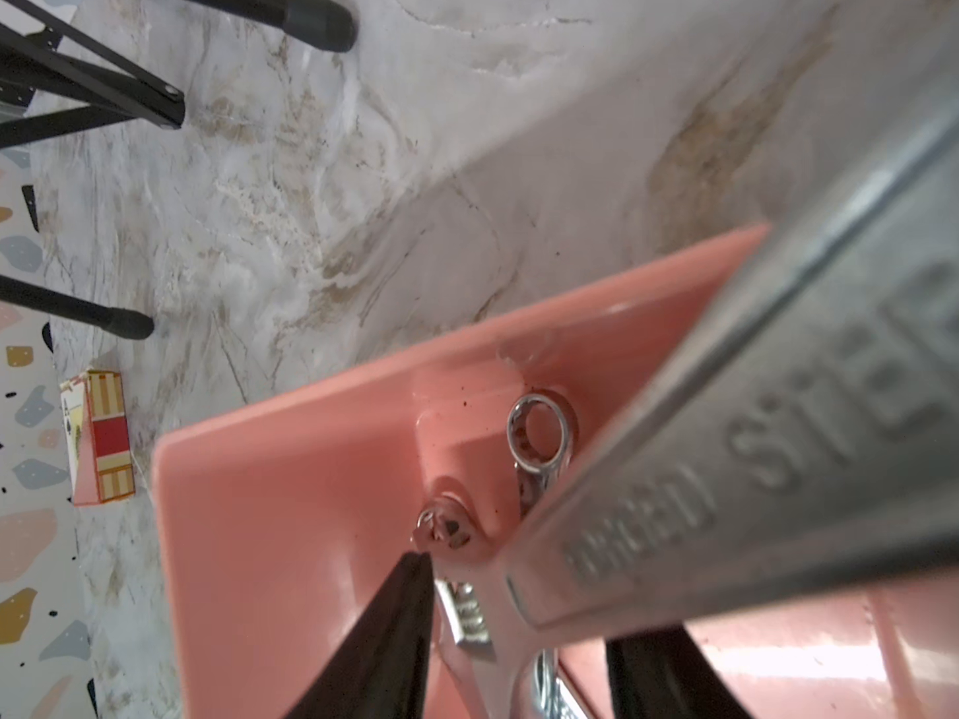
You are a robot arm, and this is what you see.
I need to line up with the storage box at pixel x=94, y=415. How far sideways? Reply in plain English.

The arm's lateral step to align the jaws with the storage box at pixel x=94, y=415 is 321 mm to the left.

How far forward, along the gripper's axis, is the storage box at pixel x=94, y=415 from the tips of the jaws? Reply in plain English.

Looking down the gripper's axis, the fingertips are behind the storage box at pixel x=94, y=415 by 203 mm.

